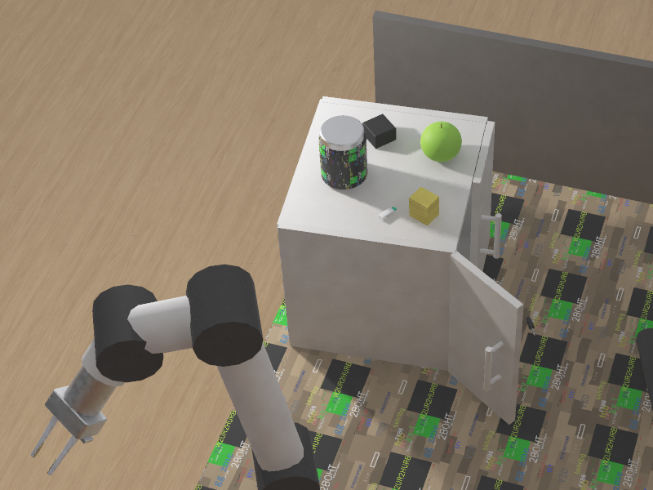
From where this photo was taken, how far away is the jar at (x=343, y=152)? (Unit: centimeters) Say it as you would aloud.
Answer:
two hundred fifty-two centimetres
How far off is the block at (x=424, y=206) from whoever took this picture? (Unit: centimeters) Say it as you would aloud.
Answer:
two hundred fifty centimetres
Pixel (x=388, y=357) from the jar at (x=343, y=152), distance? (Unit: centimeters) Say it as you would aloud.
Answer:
forty-two centimetres
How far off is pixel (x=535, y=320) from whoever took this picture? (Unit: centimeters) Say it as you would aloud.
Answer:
two hundred seventy-nine centimetres
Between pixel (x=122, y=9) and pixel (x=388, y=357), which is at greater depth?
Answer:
pixel (x=122, y=9)
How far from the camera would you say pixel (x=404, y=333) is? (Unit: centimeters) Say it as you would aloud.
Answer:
two hundred sixty-seven centimetres
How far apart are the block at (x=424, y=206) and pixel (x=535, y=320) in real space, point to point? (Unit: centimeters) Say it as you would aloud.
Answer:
forty-two centimetres
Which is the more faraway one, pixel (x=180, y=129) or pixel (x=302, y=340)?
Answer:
pixel (x=180, y=129)
